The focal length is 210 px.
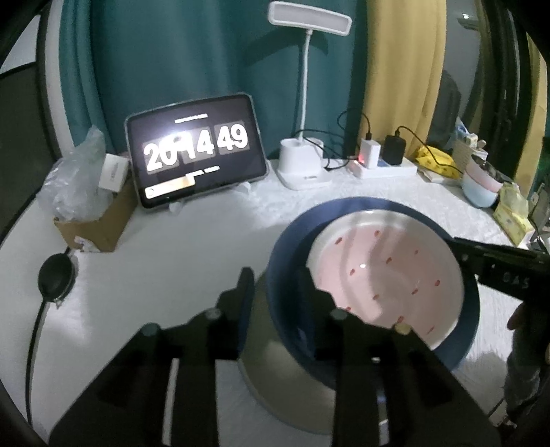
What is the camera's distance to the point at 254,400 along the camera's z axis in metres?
0.134

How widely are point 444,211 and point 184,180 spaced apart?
0.516 metres

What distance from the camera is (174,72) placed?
12.02 inches

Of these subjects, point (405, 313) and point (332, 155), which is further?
point (332, 155)

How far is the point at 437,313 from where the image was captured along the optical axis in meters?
0.103

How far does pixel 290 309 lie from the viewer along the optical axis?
11.7 cm

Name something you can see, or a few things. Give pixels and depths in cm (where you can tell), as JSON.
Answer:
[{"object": "dark blue bowl", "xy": [378, 206], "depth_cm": 17.4}, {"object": "pink strawberry-pattern dish", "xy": [388, 272], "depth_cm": 16.7}, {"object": "grey plate", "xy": [275, 384]}]

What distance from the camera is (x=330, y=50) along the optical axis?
317mm

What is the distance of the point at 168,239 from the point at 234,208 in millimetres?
118

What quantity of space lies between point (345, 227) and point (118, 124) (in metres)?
0.493

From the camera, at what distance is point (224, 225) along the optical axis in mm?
311

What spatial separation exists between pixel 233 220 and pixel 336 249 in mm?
192

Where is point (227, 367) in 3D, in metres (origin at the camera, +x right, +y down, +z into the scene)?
(-0.043, 0.135, 0.159)

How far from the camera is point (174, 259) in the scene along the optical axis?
0.258m

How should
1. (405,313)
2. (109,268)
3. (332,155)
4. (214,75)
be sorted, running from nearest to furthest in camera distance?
(405,313) → (109,268) → (214,75) → (332,155)

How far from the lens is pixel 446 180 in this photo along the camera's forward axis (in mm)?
410

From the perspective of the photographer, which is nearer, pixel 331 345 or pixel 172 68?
pixel 331 345

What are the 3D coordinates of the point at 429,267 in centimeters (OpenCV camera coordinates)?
(12.8, 3.7, 13.6)
